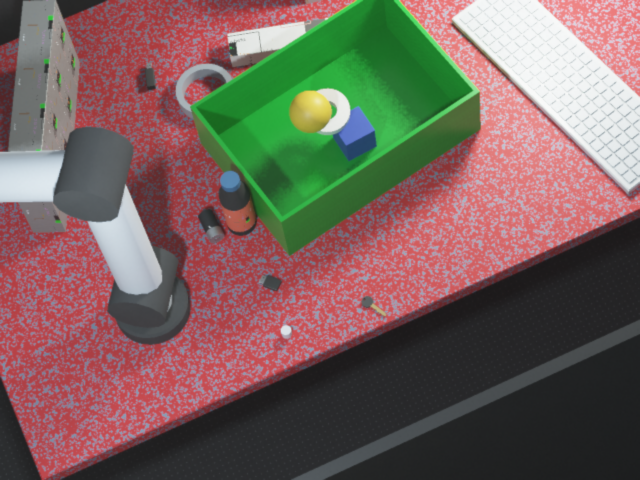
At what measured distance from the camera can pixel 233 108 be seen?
3.043 meters

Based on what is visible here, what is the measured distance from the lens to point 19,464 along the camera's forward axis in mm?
3580

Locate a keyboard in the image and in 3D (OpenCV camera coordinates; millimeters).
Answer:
(561, 80), at (394, -261, 3049)

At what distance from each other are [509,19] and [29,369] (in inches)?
38.45

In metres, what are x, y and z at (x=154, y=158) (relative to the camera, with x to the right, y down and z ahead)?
(-0.272, -0.134, 3.073)

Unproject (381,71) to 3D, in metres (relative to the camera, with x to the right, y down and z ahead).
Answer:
(0.102, -0.280, 3.105)

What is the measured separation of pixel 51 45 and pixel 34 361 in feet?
1.643

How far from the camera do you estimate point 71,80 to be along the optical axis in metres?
3.101

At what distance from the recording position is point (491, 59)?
10.142 ft

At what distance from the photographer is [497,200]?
2981mm

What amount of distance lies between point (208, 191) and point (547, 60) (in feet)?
1.958

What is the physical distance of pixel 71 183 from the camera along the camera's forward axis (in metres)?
2.495

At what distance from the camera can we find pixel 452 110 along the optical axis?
292.8 centimetres

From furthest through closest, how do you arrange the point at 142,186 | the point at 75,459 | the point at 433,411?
the point at 433,411
the point at 142,186
the point at 75,459

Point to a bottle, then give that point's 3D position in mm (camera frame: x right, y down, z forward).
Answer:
(236, 204), at (-130, -55, 2902)

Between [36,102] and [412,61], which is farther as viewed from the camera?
[412,61]

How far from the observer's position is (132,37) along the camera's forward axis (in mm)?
3183

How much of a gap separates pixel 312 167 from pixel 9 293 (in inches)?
20.78

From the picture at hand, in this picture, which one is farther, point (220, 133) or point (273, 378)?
point (220, 133)
